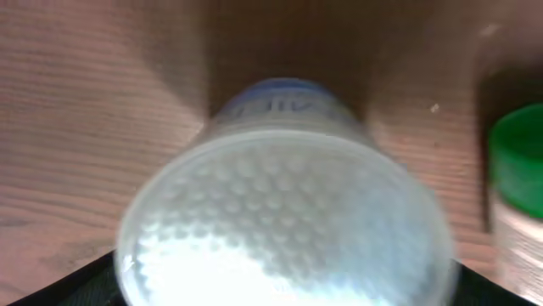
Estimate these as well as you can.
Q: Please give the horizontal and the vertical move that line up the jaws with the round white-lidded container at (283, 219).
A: 0.3cm to the right and 2.8cm up
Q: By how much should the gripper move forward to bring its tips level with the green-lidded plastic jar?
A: About 2.8cm
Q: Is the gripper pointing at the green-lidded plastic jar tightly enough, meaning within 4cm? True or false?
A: False
